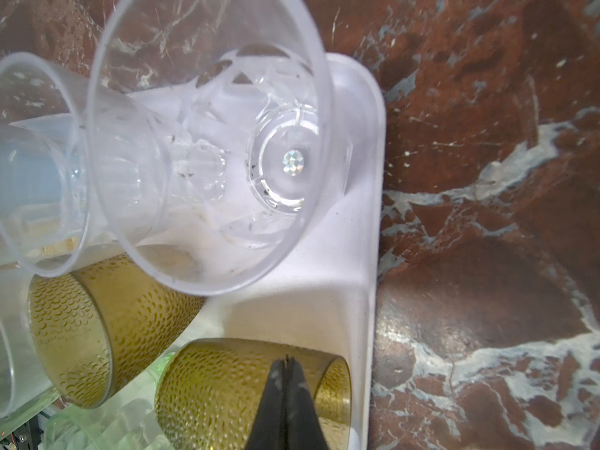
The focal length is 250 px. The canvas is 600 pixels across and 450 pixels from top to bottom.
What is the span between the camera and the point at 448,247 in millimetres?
134

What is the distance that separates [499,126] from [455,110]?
0.019 meters

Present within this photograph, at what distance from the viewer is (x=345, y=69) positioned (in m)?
0.127

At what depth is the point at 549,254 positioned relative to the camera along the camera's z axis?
4.77 inches

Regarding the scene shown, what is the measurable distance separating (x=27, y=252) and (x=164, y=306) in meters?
0.067

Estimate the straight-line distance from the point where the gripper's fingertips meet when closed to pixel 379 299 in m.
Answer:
0.077

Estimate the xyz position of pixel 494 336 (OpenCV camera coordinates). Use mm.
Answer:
(95, 51, 132)

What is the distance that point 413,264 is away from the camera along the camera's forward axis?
140 mm

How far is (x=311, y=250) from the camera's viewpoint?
0.154 meters

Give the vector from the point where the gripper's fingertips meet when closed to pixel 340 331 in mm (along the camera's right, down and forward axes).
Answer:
(32, 9, 60)

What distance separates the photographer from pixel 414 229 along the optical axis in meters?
0.138

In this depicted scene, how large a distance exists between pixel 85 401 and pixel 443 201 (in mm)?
207

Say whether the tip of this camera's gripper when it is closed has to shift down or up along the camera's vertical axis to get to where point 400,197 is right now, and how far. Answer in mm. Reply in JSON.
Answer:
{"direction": "up", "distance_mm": 65}

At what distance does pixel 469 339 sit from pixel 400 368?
0.039 meters

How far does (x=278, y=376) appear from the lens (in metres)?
0.081

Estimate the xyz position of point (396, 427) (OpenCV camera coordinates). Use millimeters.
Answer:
(57, 113, 154)

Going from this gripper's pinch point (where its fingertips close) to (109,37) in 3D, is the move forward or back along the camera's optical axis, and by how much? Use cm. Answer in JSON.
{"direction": "back", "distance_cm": 2.2}

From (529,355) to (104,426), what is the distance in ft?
0.731

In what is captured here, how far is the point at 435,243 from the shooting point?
0.136m

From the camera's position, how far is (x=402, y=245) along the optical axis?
0.462 feet

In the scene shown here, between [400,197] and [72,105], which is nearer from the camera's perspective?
[72,105]

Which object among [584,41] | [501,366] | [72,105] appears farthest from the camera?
[501,366]

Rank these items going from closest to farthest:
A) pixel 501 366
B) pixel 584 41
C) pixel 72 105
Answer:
1. pixel 72 105
2. pixel 584 41
3. pixel 501 366

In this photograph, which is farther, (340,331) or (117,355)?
(340,331)

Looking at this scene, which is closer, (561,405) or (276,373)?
(276,373)

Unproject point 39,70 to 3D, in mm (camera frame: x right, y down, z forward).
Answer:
(-99, -55, 89)
